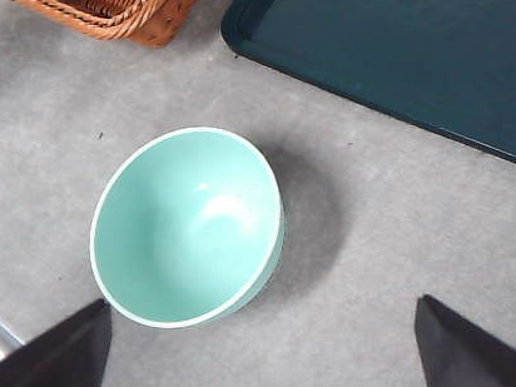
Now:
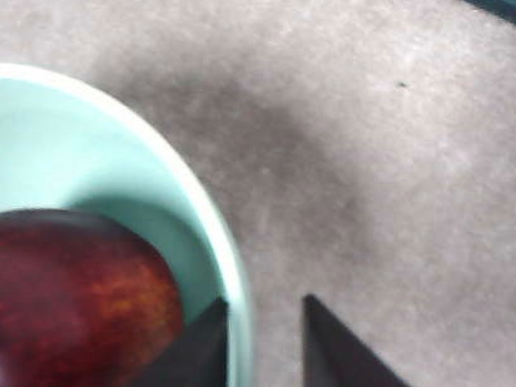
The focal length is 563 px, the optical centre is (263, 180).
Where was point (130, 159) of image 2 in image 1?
[236, 171]
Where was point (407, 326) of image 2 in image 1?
[352, 239]
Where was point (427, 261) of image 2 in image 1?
[360, 212]
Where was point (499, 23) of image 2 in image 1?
[389, 118]
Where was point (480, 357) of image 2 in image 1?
[382, 249]
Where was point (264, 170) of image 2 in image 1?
[293, 181]
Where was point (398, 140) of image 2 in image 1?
[349, 165]
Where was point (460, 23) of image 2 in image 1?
[373, 118]
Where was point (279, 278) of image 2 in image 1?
[298, 224]
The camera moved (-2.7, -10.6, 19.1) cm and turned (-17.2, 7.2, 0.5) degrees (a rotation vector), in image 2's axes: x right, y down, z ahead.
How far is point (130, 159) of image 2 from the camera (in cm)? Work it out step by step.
Same point in image 1: (236, 171)
Lens distortion: small
Without the rotation = (236, 171) rotated by (17.2, -7.2, -0.5) degrees = (160, -5)
Shift in y = -5 - 159 = -164 px
Pixels from centre = -5 - 180 = -185 px
Depth = (focal length * move down - pixels from centre * move ahead) / shift = (563 * (-10.6) - (-185) * 19.1) / (-164) = (-5967.8 - (-3533.5)) / (-164) = -2434.3 / (-164) = 14.8 cm
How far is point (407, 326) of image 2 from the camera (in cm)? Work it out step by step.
Same point in image 1: (352, 239)
Lens distortion: small
Without the rotation = (352, 239) rotated by (17.2, -7.2, -0.5) degrees = (281, 68)
Shift in y = 68 - 326 = -258 px
Pixels from centre = 68 - 180 = -112 px
Depth = (focal length * move down - pixels from centre * move ahead) / shift = (563 * (-10.6) - (-112) * 19.1) / (-258) = (-5967.8 - (-2139.2)) / (-258) = -3828.6 / (-258) = 14.8 cm
